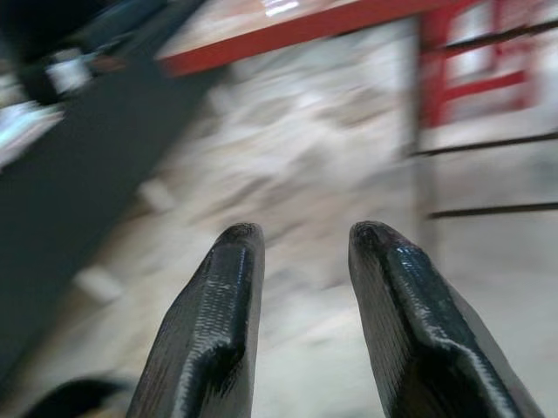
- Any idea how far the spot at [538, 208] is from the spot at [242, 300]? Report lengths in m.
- Roughly 0.938 meters.
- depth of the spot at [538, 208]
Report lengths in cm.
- 79.2 centimeters or so.
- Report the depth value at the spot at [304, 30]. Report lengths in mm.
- Estimated at 270 millimeters.
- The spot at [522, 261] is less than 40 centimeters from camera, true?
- no
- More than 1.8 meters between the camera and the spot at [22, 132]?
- no
